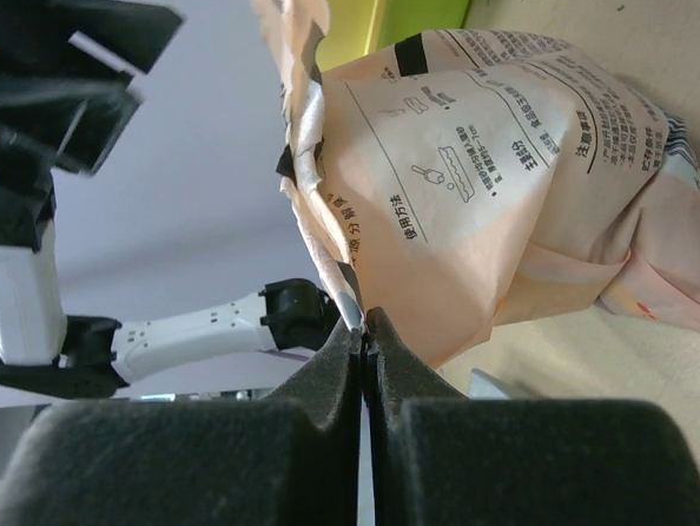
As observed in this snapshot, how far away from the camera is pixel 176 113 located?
74.0 cm

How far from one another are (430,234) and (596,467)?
0.476 feet

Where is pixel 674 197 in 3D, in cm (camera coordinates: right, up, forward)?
(13.5, 2.7, 18.6)

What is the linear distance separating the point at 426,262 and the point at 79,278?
0.849 meters

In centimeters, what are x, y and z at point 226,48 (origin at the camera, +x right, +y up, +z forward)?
(-18.7, 32.5, 70.9)

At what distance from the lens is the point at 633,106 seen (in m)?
0.192

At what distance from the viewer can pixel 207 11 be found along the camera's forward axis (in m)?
0.679

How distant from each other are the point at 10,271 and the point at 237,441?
21.09 inches

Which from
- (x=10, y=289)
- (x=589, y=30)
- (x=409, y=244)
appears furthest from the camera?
(x=10, y=289)

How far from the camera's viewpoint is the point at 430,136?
0.599ft

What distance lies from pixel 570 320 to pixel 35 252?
47.7 cm

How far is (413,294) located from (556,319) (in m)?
0.165

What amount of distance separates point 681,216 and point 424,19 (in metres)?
0.283

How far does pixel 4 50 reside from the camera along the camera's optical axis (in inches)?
10.46

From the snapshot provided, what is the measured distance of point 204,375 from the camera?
1166 millimetres

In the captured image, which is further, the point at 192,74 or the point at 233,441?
the point at 192,74

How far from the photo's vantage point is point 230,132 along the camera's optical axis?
771 millimetres

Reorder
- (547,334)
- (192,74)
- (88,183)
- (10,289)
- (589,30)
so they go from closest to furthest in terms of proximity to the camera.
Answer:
(589,30), (547,334), (10,289), (192,74), (88,183)

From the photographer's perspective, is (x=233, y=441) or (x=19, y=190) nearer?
(x=233, y=441)

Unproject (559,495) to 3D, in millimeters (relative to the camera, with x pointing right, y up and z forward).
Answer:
(14, -15, 30)

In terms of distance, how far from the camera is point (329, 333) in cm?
59.3

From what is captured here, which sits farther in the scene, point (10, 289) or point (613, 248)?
point (10, 289)

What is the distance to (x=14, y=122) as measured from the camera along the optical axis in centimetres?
29.0
